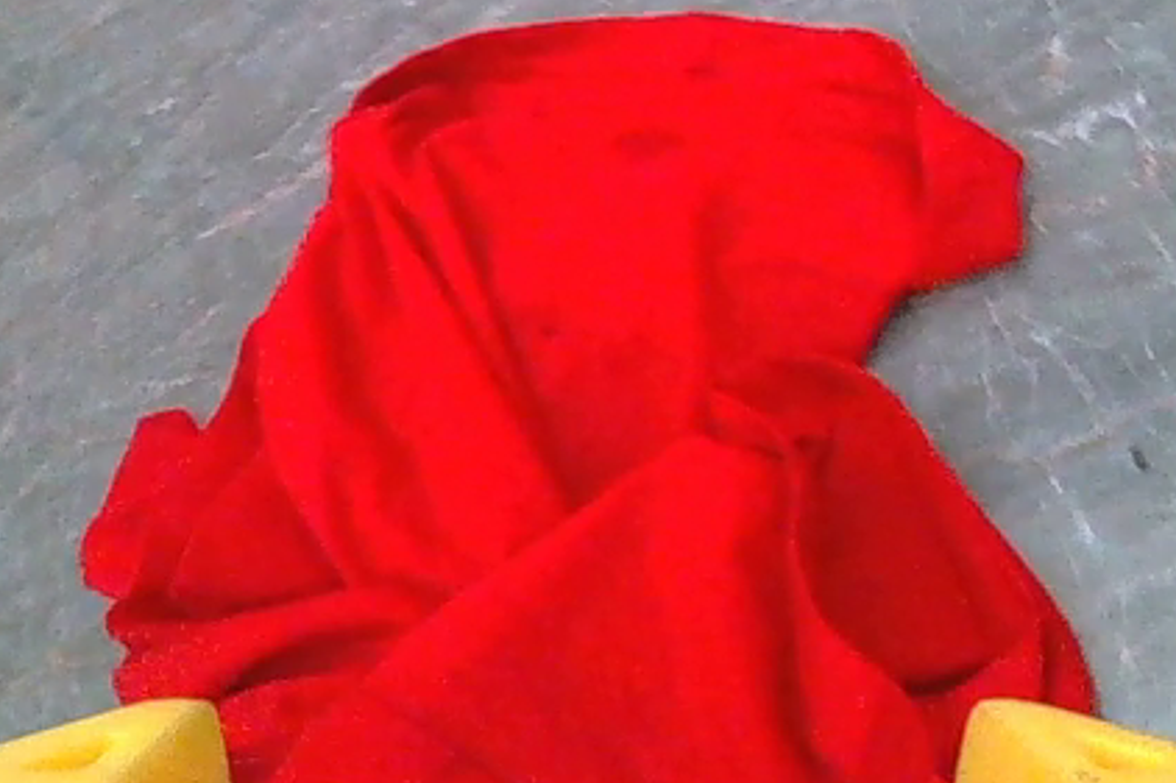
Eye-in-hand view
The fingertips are 199 millimetres off the work surface.
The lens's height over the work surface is 285 millimetres.
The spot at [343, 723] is 84 millimetres above the work surface.
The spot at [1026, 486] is 0 millimetres above the work surface.
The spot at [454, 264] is 33 millimetres above the work surface.
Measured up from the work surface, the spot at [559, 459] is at 25 millimetres.
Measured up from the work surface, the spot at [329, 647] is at 59 millimetres.
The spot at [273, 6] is 0 millimetres above the work surface.
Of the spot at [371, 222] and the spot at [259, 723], the spot at [259, 723] is higher.
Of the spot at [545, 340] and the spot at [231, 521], the spot at [545, 340] is lower.
